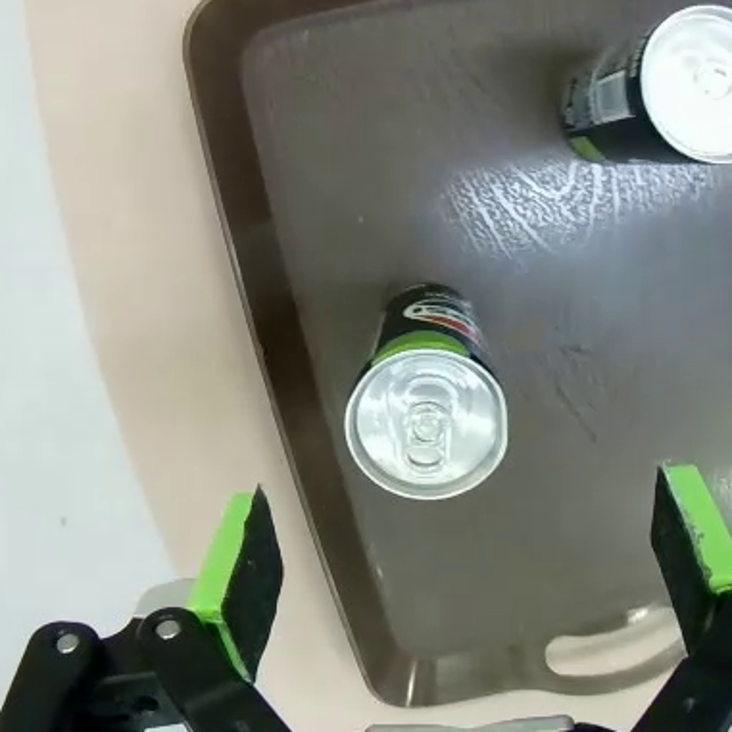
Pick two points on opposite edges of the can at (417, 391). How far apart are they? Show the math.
Physical size ≈ 4.5 cm
Edges: (354, 391), (500, 391)
Apparent size = 500 - 354 = 146 px
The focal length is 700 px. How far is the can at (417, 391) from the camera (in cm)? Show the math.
Depth = focal length * physical size / apparent size = 700 * 4.5 / 146 = 21.6 cm
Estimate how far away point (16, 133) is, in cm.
30.5
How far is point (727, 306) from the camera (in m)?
0.340
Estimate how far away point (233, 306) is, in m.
0.326
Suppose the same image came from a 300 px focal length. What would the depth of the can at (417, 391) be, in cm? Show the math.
Depth = focal length * physical size / apparent size = 300 * 4.5 / 146 = 9.2 cm
